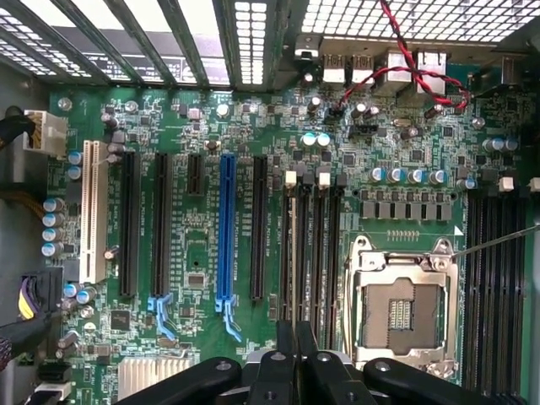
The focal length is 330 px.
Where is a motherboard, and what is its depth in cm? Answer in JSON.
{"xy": [218, 215], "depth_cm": 21.6}
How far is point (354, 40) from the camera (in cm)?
18.4
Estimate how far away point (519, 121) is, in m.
0.23
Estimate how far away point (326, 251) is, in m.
0.22
